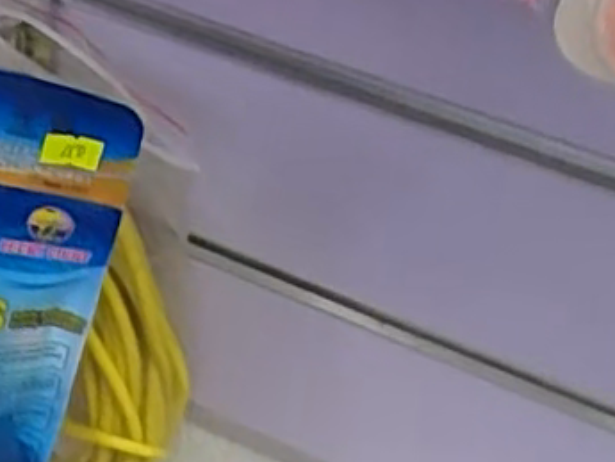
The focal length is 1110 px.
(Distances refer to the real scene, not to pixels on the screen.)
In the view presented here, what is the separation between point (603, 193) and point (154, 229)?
0.585 ft

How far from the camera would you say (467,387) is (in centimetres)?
46.2

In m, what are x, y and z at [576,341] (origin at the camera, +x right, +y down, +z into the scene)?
(0.100, 0.041, 0.433)

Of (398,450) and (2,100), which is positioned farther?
(398,450)

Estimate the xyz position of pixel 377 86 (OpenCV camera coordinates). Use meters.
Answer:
(0.024, -0.051, 0.400)

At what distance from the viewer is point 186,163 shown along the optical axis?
388 millimetres

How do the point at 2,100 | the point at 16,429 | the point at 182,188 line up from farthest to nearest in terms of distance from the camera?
the point at 16,429, the point at 182,188, the point at 2,100

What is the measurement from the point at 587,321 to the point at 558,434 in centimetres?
5.8

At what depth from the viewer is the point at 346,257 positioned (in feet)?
1.45

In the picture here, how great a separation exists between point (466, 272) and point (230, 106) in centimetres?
10.8

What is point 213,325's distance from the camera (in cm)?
48.7

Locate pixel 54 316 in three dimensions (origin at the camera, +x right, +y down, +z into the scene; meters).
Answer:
(-0.098, 0.033, 0.423)

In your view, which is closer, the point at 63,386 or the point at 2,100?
the point at 2,100

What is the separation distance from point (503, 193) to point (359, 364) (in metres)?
0.11

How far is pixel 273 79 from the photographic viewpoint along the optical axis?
402 millimetres

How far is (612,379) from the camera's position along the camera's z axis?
43.7 cm

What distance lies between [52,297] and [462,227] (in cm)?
15.5

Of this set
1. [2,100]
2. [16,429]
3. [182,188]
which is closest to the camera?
[2,100]

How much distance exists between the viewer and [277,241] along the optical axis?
1.457 feet

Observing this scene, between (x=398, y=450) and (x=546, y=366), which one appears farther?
(x=398, y=450)

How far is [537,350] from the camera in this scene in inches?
17.37

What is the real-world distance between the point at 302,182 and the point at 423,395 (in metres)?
0.11

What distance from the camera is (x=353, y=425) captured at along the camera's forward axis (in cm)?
49.1
